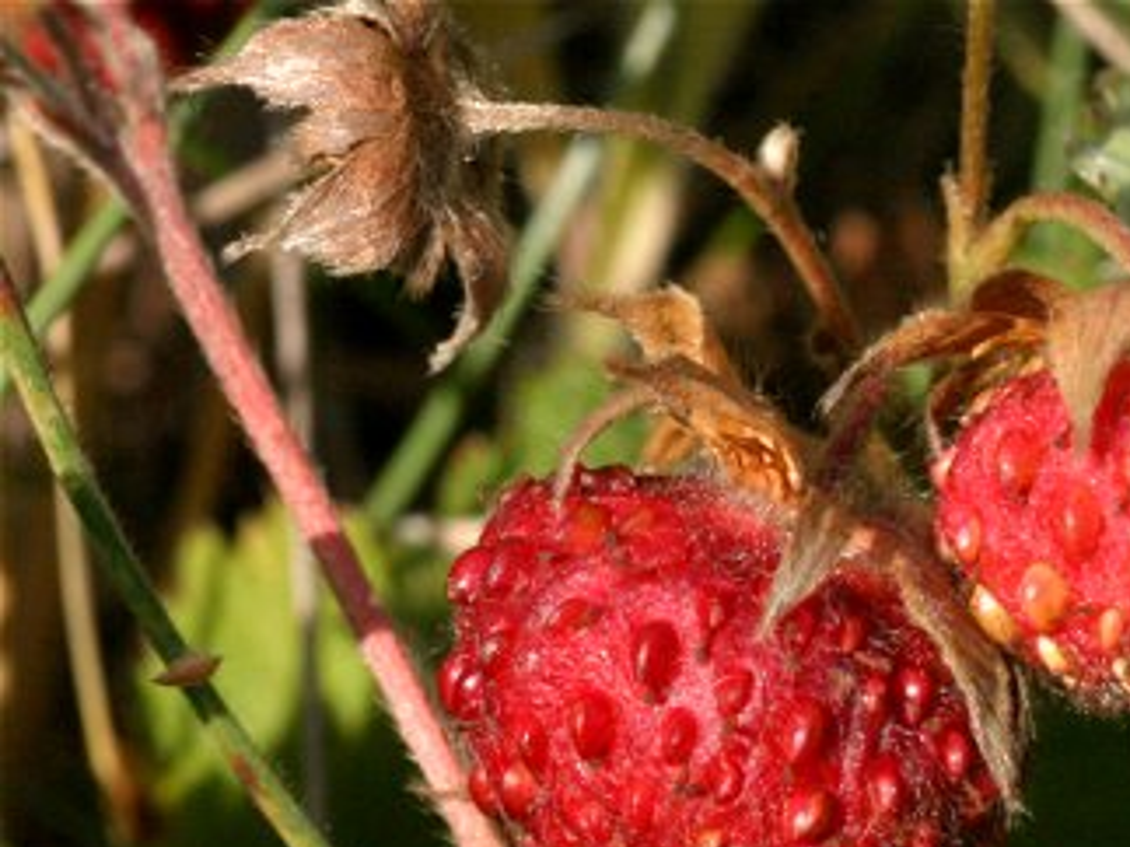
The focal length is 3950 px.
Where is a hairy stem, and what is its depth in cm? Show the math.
Pixel: (711, 162)
Edge pixels: (474, 99), (855, 320)
Apparent size = √((855 − 474)² + (320 − 99)²) = 440 px
Real size ≈ 1.1 cm
Distance = focal length × real size / apparent size = 3950 × 1.1 / 440 = 9.9 cm
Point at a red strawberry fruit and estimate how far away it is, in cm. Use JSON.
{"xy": [708, 715], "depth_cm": 9.1}
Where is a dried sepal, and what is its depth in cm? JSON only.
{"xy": [963, 659], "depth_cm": 9.3}
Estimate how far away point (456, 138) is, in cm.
9.5
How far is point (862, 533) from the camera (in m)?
0.094
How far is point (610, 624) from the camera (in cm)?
9.2
